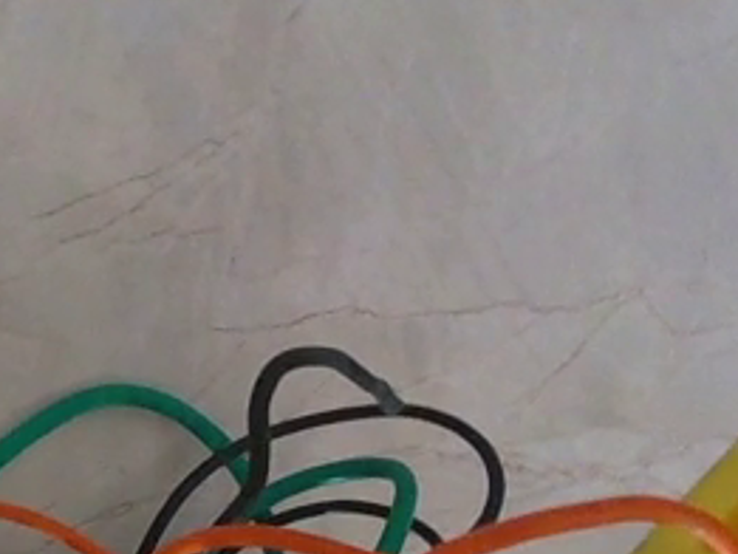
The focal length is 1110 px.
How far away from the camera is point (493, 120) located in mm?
202

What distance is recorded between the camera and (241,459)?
0.520 ft

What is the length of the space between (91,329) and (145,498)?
0.026 meters

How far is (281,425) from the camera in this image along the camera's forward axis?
0.168 m

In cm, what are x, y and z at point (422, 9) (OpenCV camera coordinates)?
(0.8, -4.3, 19.0)

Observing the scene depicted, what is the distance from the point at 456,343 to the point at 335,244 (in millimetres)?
32

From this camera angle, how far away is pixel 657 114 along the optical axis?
0.236 metres

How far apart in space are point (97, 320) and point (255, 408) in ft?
0.090

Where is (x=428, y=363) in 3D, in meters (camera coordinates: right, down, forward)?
(0.010, 0.015, 0.191)

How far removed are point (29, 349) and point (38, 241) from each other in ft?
0.046

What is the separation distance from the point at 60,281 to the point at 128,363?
0.050 ft

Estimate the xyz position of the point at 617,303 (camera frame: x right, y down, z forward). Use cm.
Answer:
(4.8, 0.6, 22.8)

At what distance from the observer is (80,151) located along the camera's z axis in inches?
5.74

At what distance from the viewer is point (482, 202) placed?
0.657ft

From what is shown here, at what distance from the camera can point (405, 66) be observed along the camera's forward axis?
187mm

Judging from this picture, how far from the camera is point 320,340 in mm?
175

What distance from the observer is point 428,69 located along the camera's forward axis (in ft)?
0.627
